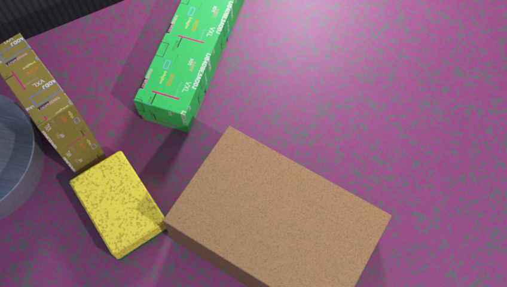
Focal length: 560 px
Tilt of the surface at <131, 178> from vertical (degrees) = 90
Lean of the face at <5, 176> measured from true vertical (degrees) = 90
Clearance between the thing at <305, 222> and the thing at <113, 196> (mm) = 10
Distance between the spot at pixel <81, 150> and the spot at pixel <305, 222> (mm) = 247
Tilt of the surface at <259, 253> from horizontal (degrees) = 0
